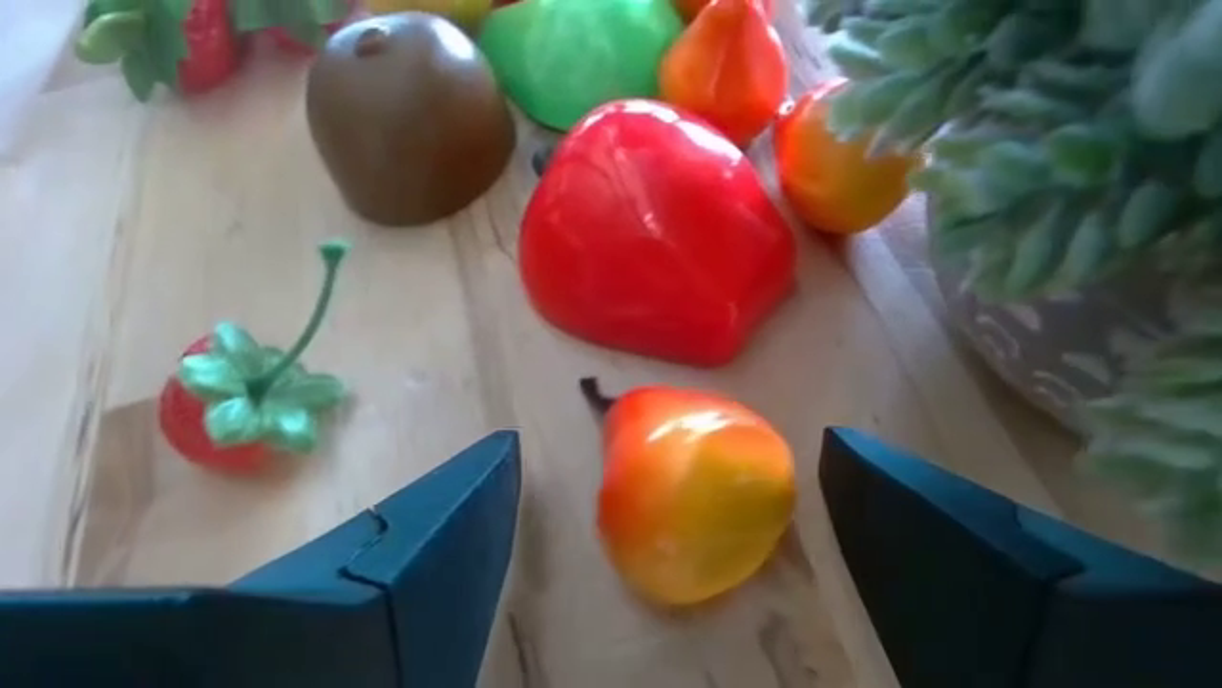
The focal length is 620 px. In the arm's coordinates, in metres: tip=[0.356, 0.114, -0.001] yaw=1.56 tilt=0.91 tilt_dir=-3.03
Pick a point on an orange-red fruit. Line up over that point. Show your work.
Orange-red fruit: pixel (695, 492)
Where the gripper would land: (683, 448)
Error right in the picture ≈ 0.002 m
Error up in the picture ≈ -0.014 m
Picture right, in the arm's axes = (cos(yaw), sin(yaw)) = (cos(1.56), sin(1.56)) = (0.011, 1.000)
Picture up, in the arm's axes = (-sin(yaw), cos(yaw)) = (-1.000, 0.011)
Move = error right * picture right + error up * picture up = 0.002 * (0.011, 1.000) + (-0.014) * (-1.000, 0.011) = (0.014, 0.002) m
New position = tip + move = (0.356, 0.114) + (0.014, 0.002) = (0.370, 0.116) m
Distance to move = sqrt(0.014^2 + 0.002^2) = 0.014 m
Lined up before moving (within 0.02 m)? 0.014 < 0.02, so yes
